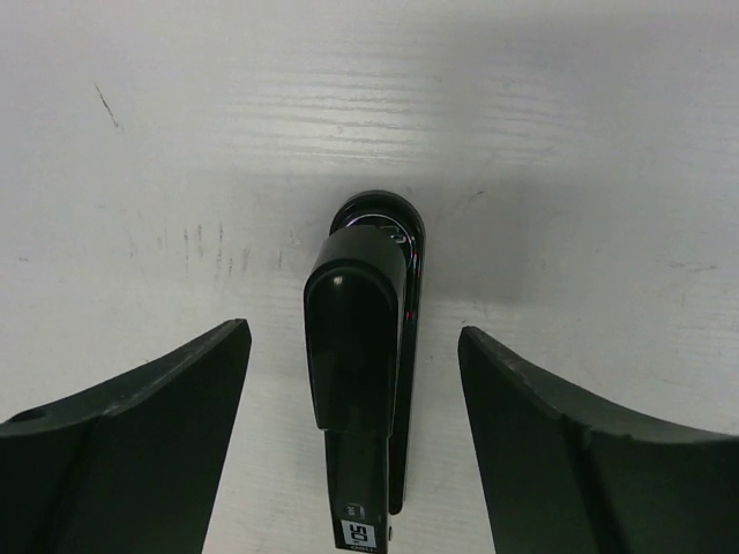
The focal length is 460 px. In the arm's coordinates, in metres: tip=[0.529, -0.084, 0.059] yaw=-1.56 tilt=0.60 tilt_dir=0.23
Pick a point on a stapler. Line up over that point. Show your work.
Stapler: pixel (363, 334)
Going straight down, the gripper lands at: (351, 334)
Error right in the image ≈ 0.007 m
Error up in the image ≈ 0.009 m
Image right, in the arm's axes = (cos(yaw), sin(yaw)) = (cos(-1.56), sin(-1.56)) = (0.011, -1.000)
Image up, in the arm's axes = (-sin(yaw), cos(yaw)) = (1.000, 0.011)
Move = error right * image right + error up * image up = 0.007 * (0.011, -1.000) + 0.009 * (1.000, 0.011) = (0.009, -0.007) m
Target = tip + move = (0.529, -0.084) + (0.009, -0.007) = (0.538, -0.091) m
Length of the move = sqrt(0.009^2 + (-0.007)^2) = 0.011 m
Lined up before the move (within 0.02 m)? 0.011 < 0.02, so yes
